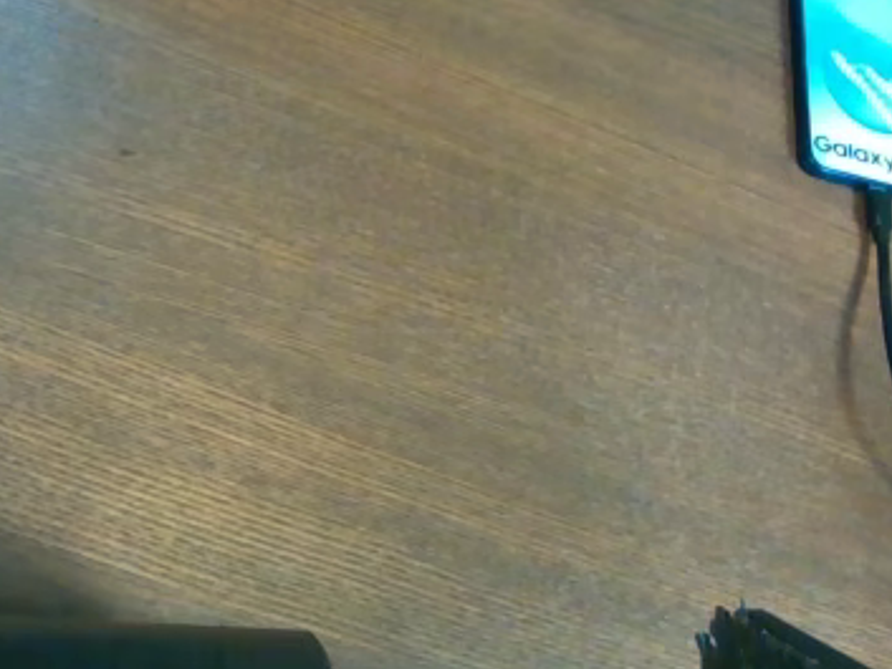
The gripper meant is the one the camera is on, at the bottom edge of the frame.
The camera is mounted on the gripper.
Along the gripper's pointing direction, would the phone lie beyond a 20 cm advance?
yes
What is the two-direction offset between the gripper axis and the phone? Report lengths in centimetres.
24.6 cm right, 1.1 cm up
